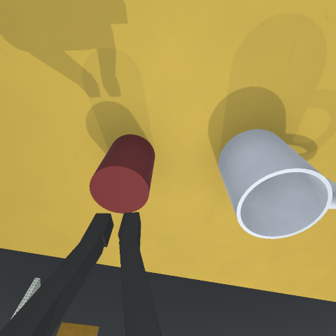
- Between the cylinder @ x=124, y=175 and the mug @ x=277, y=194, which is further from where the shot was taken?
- the mug
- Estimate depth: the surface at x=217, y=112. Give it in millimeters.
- approx. 193mm
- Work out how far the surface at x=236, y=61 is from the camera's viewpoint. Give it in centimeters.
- approx. 17.1cm
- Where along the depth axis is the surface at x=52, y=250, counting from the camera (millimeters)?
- approx. 303mm
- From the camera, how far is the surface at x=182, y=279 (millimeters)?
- approx. 1952mm
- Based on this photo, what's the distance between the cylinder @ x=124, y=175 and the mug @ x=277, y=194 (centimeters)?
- approx. 15.4cm
